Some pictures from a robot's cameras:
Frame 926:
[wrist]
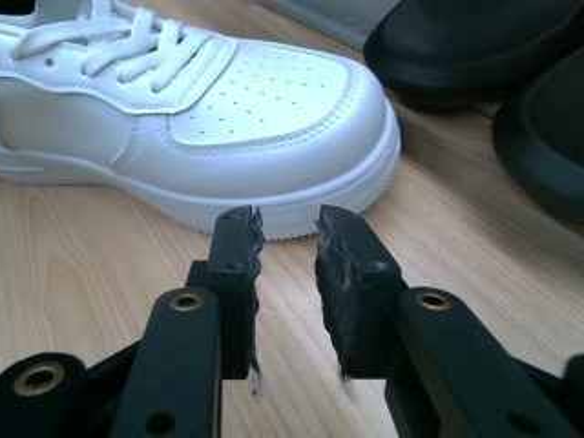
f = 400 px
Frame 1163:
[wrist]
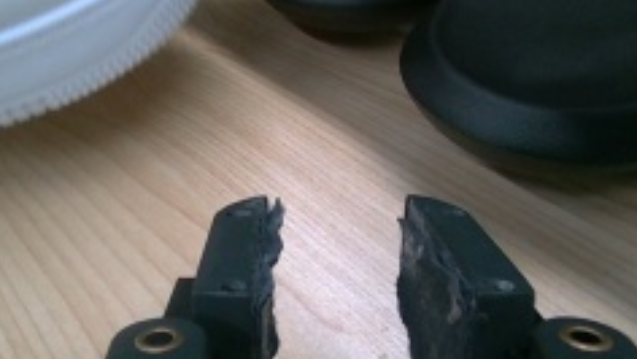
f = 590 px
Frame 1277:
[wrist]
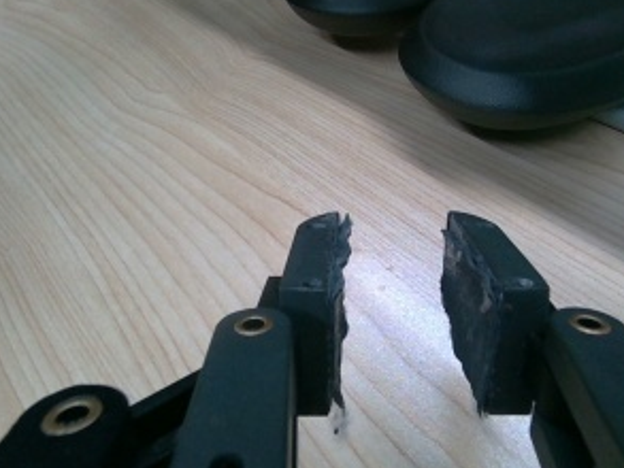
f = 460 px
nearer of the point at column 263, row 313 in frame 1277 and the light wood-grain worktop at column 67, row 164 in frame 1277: point at column 263, row 313 in frame 1277
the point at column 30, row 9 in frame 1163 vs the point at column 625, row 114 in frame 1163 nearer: point at column 625, row 114 in frame 1163
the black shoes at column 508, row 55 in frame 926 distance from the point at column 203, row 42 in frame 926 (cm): 13.9
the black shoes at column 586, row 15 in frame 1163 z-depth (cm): 16.7
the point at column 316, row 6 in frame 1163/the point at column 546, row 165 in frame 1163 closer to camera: point at column 546, row 165 in frame 1163
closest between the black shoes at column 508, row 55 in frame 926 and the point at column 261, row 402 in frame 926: point at column 261, row 402 in frame 926
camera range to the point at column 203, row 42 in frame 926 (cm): 18.5
